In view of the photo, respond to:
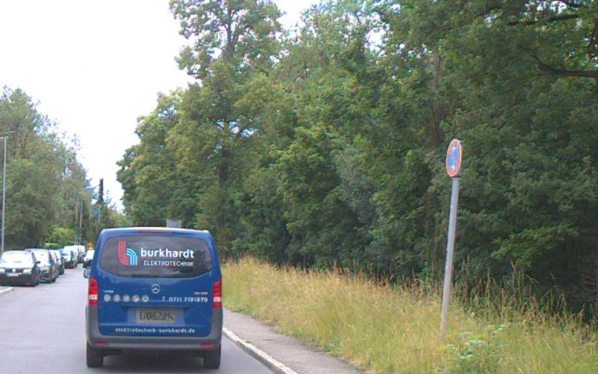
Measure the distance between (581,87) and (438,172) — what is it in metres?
4.39

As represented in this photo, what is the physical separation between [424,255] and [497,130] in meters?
11.7

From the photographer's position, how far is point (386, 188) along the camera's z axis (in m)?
38.5

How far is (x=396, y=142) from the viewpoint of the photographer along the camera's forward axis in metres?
36.4

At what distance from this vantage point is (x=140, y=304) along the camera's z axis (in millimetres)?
14595

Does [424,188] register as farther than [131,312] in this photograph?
Yes

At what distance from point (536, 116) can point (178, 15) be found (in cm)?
4109

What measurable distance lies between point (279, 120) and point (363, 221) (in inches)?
1013

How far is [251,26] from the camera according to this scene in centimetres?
6769

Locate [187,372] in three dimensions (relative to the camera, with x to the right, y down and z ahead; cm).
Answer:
(-160, 255, 1651)

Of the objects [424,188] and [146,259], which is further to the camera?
[424,188]

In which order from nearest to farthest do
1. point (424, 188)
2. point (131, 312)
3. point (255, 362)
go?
point (131, 312)
point (255, 362)
point (424, 188)

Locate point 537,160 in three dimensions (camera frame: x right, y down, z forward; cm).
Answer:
(548, -56, 2717)

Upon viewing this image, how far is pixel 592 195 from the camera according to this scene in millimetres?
26477

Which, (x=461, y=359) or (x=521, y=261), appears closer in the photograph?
(x=461, y=359)

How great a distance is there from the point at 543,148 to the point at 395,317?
1150cm

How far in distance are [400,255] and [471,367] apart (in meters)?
30.7

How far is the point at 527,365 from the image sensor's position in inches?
432

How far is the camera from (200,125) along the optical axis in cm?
6761

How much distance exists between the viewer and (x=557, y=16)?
29.5 meters

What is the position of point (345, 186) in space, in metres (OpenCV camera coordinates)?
(1.85, -0.01, 46.28)

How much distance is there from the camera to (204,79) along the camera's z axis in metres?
67.1

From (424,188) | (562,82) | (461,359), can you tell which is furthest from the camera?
(424,188)
